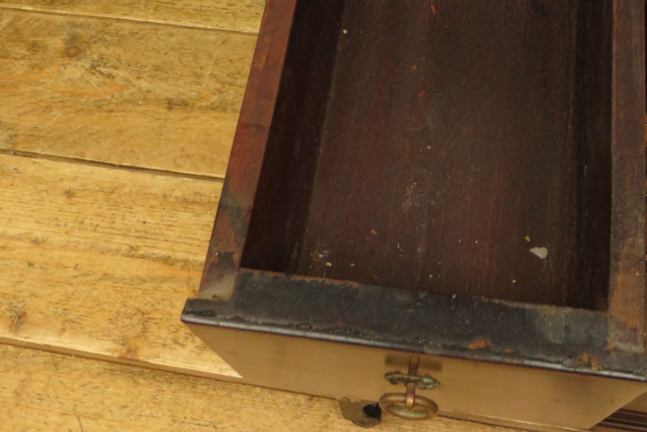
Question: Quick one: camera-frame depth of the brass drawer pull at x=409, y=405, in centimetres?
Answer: 50.4 centimeters.

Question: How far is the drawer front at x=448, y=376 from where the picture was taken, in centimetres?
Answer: 48.2 centimeters.

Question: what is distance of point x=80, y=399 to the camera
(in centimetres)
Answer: 81.4 centimeters.

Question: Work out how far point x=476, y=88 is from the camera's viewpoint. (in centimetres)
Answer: 62.9 centimeters.

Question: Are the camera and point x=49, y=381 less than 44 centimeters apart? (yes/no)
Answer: No.

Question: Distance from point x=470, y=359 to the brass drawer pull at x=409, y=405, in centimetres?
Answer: 5.9 centimeters.

